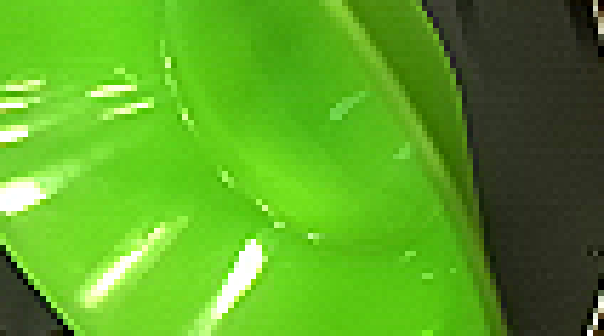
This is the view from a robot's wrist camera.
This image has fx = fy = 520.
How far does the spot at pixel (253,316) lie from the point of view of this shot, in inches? 7.5 in.
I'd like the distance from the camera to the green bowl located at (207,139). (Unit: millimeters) 199 mm.
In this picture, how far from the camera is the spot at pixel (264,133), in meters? 0.189 m.
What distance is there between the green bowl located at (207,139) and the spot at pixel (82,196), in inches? 1.9 in.
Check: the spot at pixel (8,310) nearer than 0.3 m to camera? No.
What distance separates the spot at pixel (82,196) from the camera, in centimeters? 19.9 cm.
